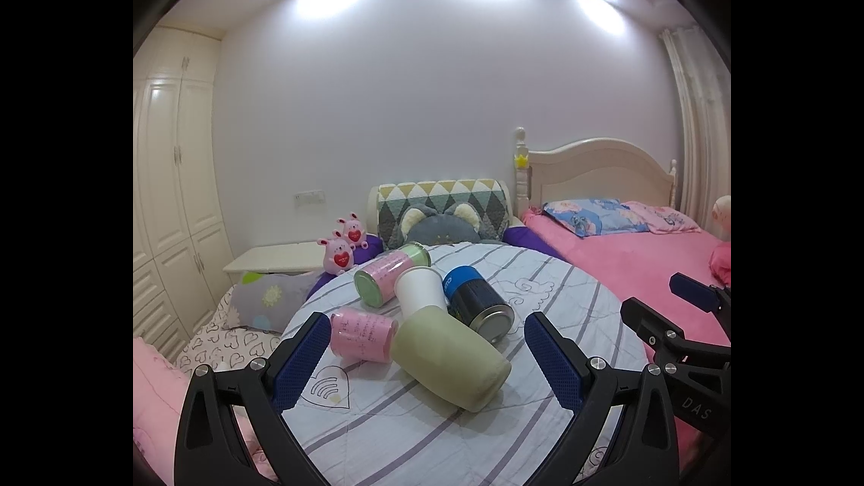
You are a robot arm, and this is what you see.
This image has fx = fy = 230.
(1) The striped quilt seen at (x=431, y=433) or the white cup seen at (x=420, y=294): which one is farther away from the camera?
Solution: the white cup
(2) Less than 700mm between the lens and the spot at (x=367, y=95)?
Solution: no
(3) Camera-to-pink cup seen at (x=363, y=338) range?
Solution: 229mm
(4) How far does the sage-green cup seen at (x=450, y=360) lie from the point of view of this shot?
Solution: 183mm
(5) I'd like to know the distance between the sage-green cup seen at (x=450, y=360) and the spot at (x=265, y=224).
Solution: 1708mm
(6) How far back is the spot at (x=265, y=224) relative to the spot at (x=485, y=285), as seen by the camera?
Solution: 1065mm
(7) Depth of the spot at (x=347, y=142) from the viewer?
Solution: 1191mm
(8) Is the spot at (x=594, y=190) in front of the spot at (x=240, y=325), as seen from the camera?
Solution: no
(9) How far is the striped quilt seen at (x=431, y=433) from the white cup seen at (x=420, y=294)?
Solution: 172mm
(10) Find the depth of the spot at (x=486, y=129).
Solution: 1176mm
